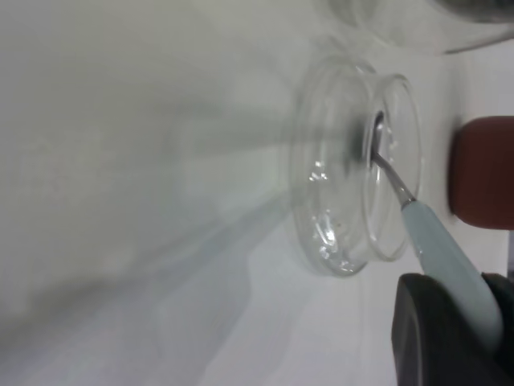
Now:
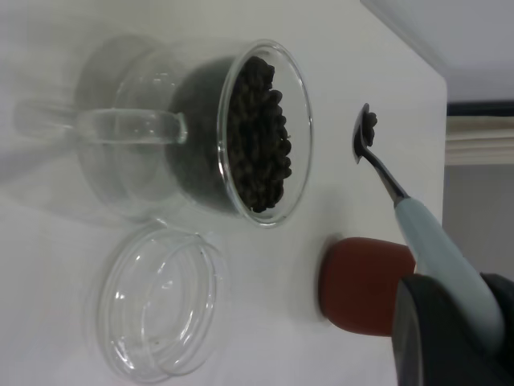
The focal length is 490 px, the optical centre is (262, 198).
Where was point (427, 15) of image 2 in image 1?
out of view
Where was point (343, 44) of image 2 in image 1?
out of view
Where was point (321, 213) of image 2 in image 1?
[451, 86]
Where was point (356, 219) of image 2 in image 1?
[472, 102]
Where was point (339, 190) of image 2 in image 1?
[462, 61]
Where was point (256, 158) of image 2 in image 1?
out of view
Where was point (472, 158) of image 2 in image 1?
out of view
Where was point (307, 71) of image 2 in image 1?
out of view
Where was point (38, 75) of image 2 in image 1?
out of view
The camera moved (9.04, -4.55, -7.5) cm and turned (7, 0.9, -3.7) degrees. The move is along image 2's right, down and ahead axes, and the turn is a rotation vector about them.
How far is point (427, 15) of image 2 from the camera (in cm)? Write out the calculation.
In image 1: out of view, so can't triangulate
Depth ≈ 63.1 cm
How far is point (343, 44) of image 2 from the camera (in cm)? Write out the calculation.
In image 1: out of view, so can't triangulate
Depth ≈ 51.0 cm
